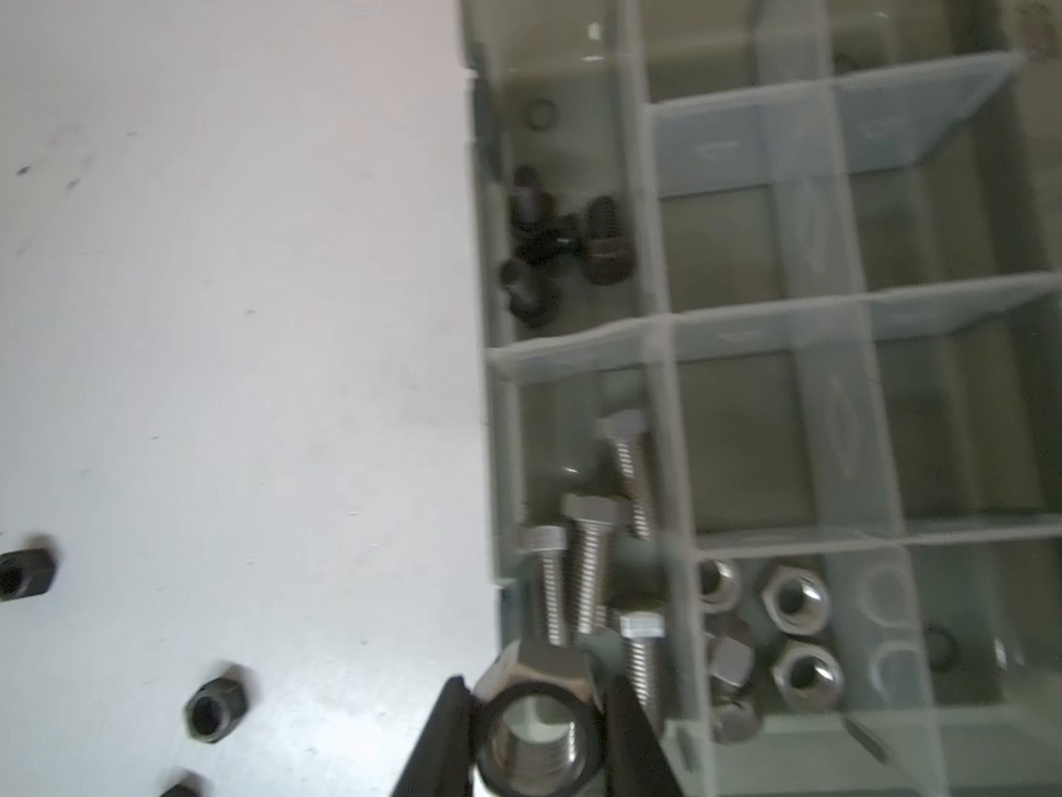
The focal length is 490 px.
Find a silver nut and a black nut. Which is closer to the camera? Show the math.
Silver nut: pixel (796, 596), depth ≈ 20.1 cm
Black nut: pixel (23, 572), depth ≈ 22.4 cm
Depths: 20.1 < 22.4
Closer to the camera: silver nut
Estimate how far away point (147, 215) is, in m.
0.255
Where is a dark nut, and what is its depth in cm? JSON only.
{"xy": [213, 712], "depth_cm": 21.6}
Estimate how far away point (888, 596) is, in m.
0.158
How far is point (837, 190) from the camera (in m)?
0.167
